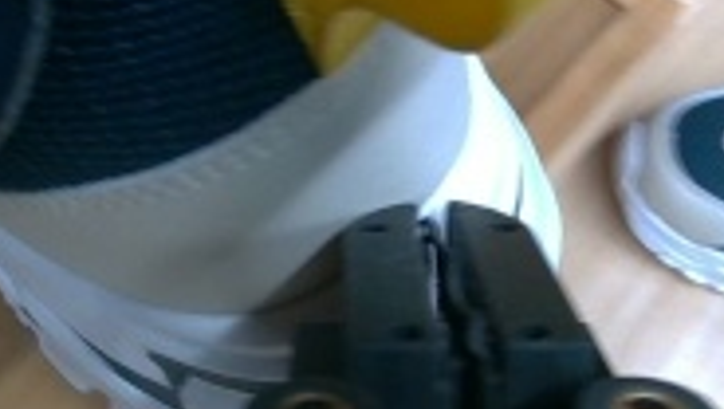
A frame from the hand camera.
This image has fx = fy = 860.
- distance camera to the spot at pixel (501,57) (millimeters): 405
- Euclidean the spot at pixel (41,367)–the spot at pixel (615,186) (millimeters): 255
- point-to-point distance the spot at pixel (682,245)–the spot at pixel (576,127) (millimeters): 76
- greater camera distance (the spot at pixel (576,127), the spot at pixel (41,367)): spot at pixel (576,127)
- dist the spot at pixel (706,198) to the spot at pixel (501,57) (millimeters): 119
